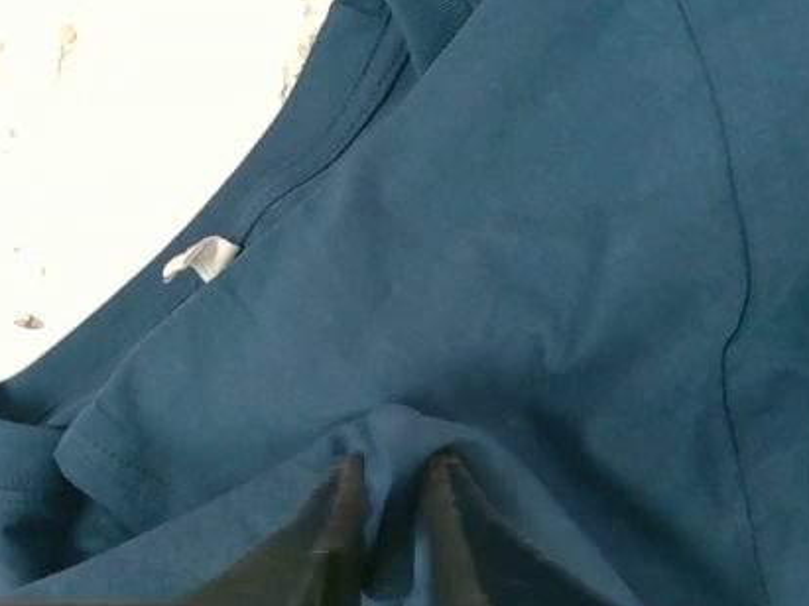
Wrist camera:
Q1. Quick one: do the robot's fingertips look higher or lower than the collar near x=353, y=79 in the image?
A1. lower

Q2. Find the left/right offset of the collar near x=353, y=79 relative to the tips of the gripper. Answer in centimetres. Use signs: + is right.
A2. -1.2

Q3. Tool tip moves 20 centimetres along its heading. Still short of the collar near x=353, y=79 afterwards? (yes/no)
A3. no

